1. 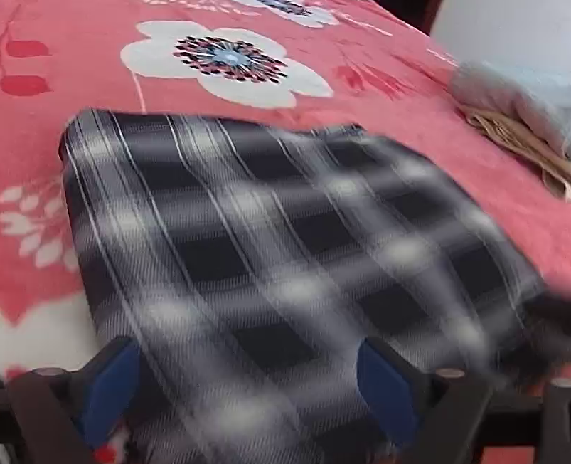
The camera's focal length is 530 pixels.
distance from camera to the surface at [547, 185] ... 55.6 centimetres
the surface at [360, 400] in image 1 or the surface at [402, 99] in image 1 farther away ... The surface at [402, 99] in image 1
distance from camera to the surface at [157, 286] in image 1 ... 21.8 centimetres
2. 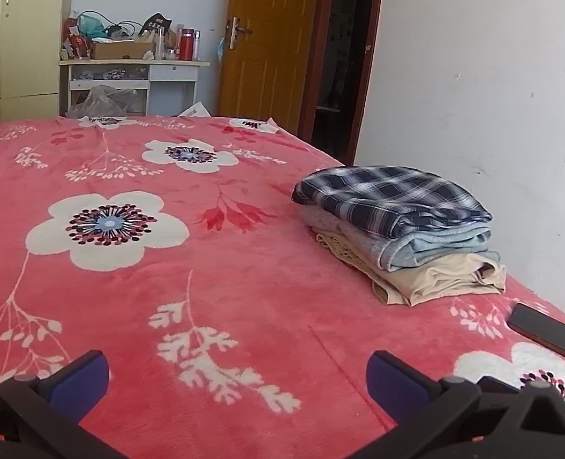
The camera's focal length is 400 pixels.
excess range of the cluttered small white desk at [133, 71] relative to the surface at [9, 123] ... 92.1 centimetres
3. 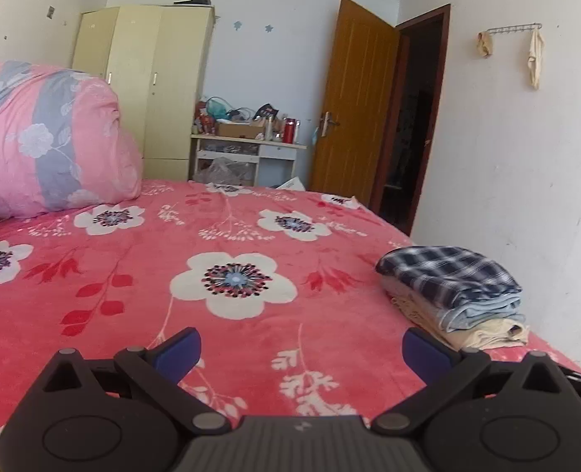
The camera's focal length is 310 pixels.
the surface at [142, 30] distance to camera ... 169.7 centimetres
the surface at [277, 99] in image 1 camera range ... 51.9 centimetres
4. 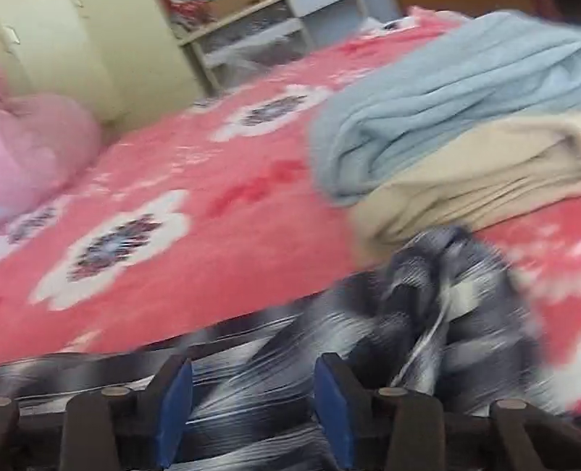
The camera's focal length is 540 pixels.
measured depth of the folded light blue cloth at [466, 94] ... 34.2 centimetres
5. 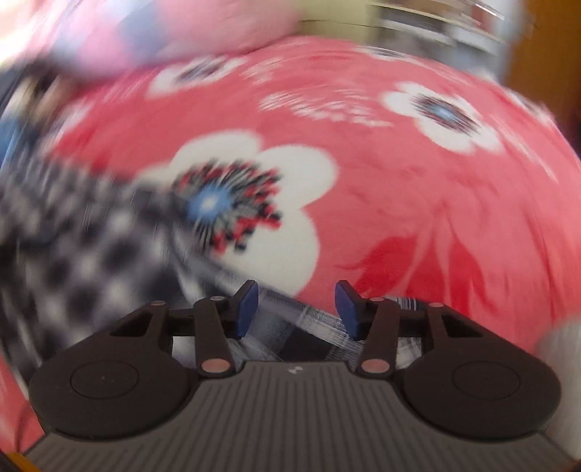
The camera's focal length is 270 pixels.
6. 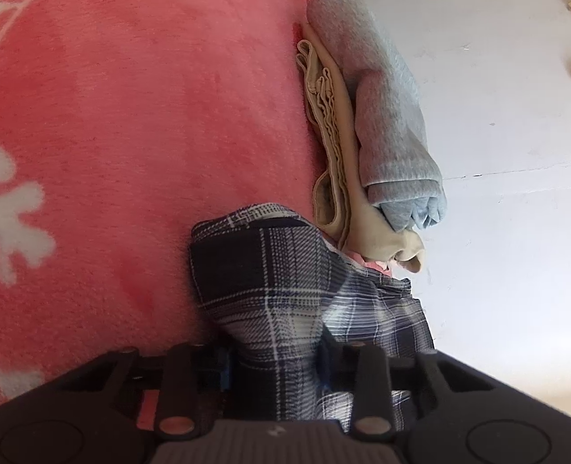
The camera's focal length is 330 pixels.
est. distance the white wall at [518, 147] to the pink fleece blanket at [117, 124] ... 133.3 centimetres
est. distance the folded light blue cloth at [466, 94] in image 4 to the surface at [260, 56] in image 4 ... 201.0 centimetres
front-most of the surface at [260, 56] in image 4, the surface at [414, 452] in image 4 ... The surface at [414, 452] in image 4
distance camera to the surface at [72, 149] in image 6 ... 8.8 centimetres
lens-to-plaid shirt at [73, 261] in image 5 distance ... 19.3 centimetres
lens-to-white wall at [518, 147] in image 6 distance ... 100.2 centimetres
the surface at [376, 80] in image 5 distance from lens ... 49.5 centimetres
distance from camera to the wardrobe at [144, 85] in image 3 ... 187.6 centimetres
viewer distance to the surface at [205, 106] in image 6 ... 15.5 centimetres
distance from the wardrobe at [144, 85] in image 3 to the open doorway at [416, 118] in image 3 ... 263.6 centimetres
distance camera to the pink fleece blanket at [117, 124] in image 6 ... 10.5 centimetres
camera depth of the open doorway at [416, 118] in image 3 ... 298.9 centimetres
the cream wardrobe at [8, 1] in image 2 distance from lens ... 151.0 centimetres
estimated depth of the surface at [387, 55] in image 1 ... 82.4 centimetres
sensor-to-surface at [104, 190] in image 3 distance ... 87.4 centimetres
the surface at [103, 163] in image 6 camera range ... 9.9 centimetres
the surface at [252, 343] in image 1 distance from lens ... 20.4 centimetres
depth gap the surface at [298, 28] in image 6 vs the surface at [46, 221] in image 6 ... 21.7 centimetres
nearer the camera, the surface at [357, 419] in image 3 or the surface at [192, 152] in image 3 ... The surface at [357, 419] in image 3
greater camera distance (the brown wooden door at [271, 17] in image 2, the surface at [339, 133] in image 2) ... The surface at [339, 133] in image 2
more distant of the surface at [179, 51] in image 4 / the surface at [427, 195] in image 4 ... The surface at [179, 51] in image 4
